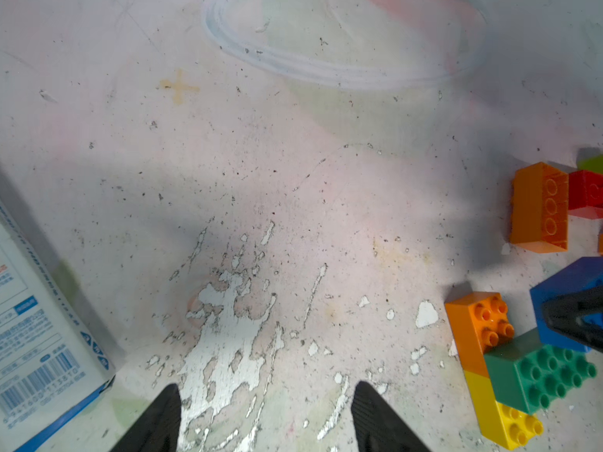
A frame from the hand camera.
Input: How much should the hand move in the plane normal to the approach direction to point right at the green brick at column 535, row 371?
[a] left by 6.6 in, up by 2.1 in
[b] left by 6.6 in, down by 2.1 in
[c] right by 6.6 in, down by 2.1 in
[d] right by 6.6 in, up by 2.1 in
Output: c
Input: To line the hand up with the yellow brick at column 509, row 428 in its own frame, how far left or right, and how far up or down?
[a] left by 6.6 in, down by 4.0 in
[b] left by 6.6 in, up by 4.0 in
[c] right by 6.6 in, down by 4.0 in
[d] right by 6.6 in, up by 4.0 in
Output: c
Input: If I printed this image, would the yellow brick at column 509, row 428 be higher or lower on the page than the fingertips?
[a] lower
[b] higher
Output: a
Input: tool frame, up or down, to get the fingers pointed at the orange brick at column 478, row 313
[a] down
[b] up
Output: a
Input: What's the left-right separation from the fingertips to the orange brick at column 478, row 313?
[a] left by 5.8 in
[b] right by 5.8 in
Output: b
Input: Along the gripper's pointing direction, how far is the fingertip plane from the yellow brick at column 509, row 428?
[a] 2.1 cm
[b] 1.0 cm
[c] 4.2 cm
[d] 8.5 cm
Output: c
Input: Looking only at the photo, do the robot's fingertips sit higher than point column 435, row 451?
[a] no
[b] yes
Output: b
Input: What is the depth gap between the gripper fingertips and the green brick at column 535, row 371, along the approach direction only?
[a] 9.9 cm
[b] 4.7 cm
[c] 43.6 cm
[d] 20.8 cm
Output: b
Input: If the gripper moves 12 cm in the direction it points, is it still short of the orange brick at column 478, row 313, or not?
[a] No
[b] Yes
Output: a
